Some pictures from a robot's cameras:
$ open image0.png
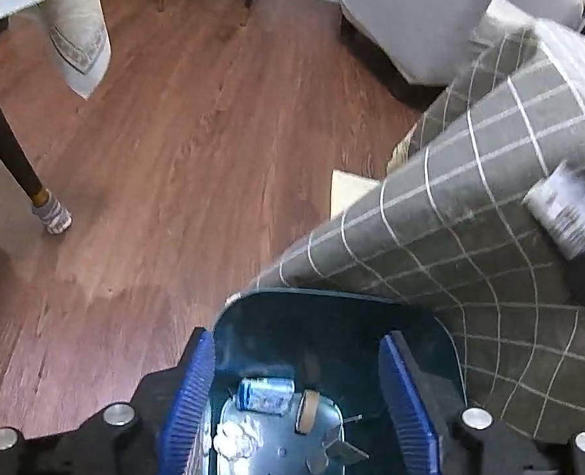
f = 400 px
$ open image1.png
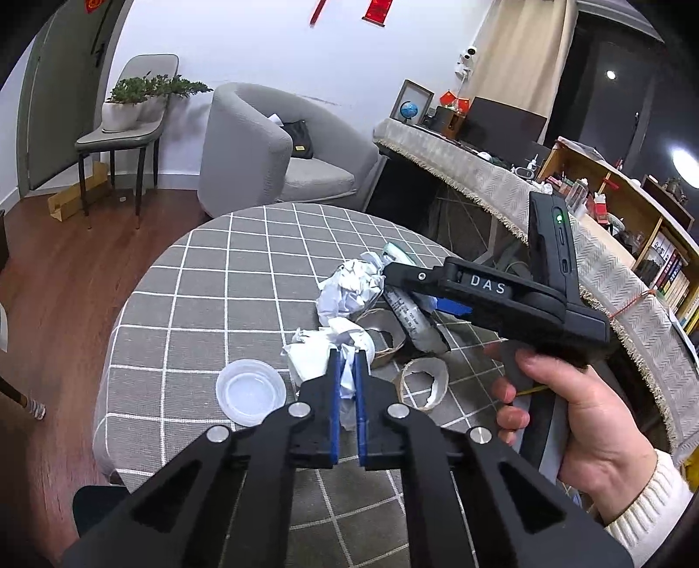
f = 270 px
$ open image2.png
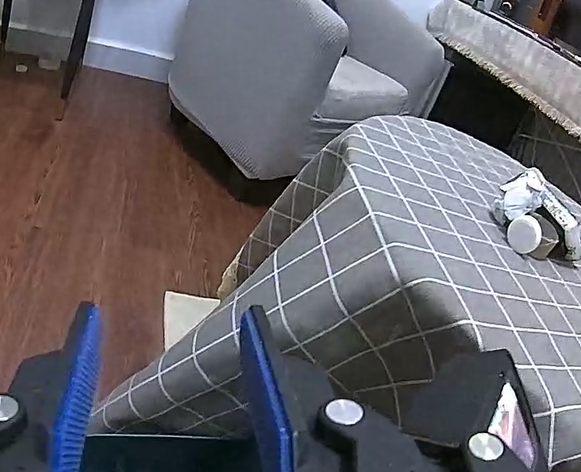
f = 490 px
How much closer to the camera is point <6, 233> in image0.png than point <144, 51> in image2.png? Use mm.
1048 millimetres
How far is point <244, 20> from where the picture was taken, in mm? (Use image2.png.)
1081 millimetres
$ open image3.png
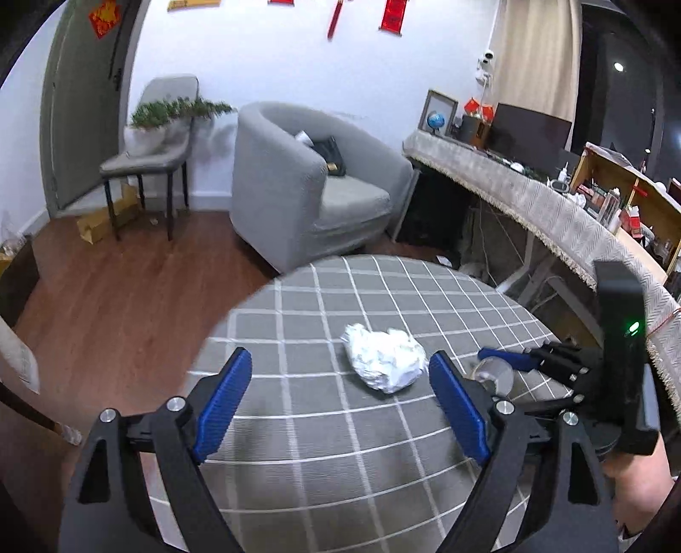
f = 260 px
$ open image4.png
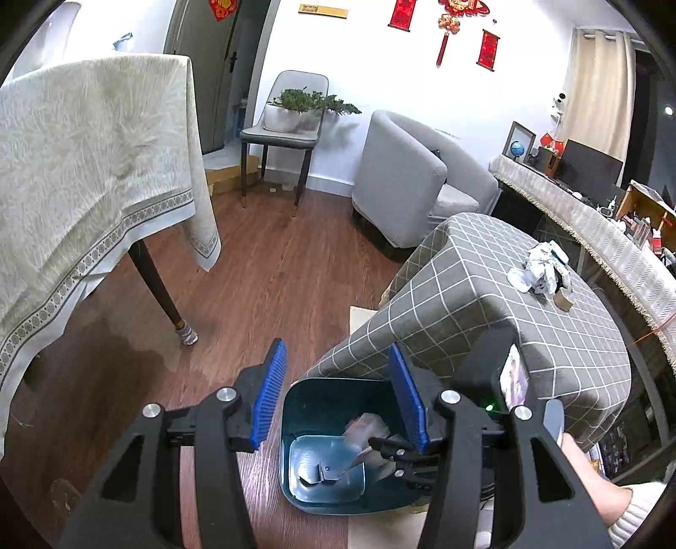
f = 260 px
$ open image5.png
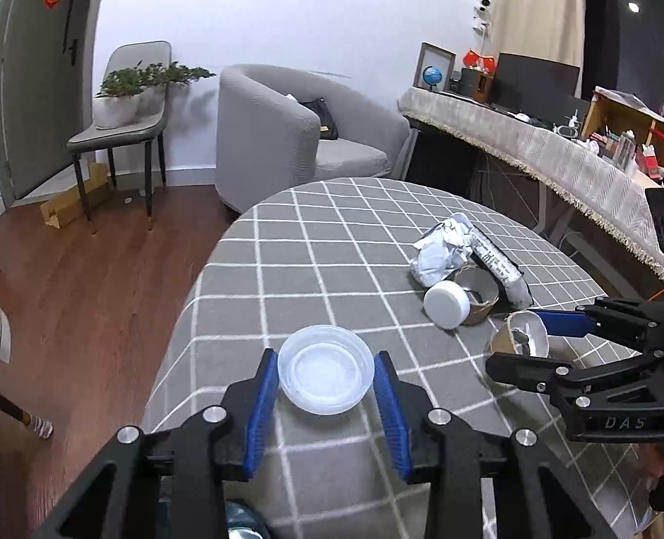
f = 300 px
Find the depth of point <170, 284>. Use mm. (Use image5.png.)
877 millimetres
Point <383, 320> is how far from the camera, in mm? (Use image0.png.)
376 millimetres
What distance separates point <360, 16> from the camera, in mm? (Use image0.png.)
1086 millimetres
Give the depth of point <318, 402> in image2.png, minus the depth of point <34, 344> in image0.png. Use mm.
-412 millimetres
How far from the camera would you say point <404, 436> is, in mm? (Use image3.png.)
158 millimetres
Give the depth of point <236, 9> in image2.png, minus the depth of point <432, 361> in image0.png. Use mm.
732 millimetres
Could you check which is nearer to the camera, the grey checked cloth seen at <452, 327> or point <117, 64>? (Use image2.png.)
the grey checked cloth seen at <452, 327>
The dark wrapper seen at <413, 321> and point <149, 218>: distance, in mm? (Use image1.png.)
1342 millimetres
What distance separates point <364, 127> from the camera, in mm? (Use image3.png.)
1331 millimetres
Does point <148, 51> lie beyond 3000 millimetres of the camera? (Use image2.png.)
no
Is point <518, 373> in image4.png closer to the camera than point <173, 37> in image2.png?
yes
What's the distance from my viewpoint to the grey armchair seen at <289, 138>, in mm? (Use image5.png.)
789 millimetres
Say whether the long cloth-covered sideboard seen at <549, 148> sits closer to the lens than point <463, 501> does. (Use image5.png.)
no
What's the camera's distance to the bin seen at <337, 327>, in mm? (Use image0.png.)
399 millimetres
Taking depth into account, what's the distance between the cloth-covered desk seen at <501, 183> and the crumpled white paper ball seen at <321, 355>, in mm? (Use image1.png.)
998 millimetres
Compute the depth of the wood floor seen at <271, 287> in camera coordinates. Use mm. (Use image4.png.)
931 millimetres
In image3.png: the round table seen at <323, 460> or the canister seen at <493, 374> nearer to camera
the round table
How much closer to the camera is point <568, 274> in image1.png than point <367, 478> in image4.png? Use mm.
357 millimetres
